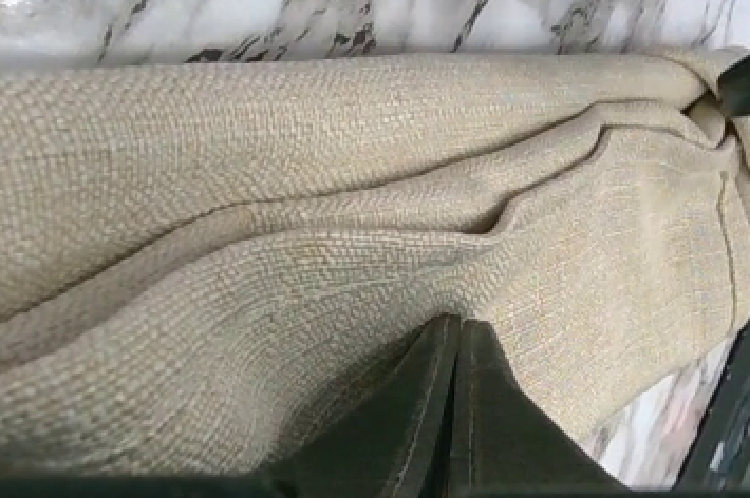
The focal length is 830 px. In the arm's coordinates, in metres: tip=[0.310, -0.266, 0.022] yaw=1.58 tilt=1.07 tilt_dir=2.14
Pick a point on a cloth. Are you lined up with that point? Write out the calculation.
Cloth: at (96, 271)
Going straight down, the gripper lands at: (418, 324)
Error right in the picture ≈ -0.065 m
Error up in the picture ≈ 0.039 m
Picture right, in the arm's axes = (cos(yaw), sin(yaw)) = (cos(1.58), sin(1.58)) = (-0.009, 1.000)
Picture up, in the arm's axes = (-sin(yaw), cos(yaw)) = (-1.000, -0.009)
Move = error right × picture right + error up × picture up = -0.065 × (-0.009, 1.000) + 0.039 × (-1.000, -0.009) = (-0.038, -0.065) m
New position = tip + move = (0.310, -0.266) + (-0.038, -0.065) = (0.272, -0.331) m
Distance to move = √((-0.038)² + (-0.065)²) = 0.075 m
Lined up (within 0.02 m)? 0.075 ≥ 0.02, so no
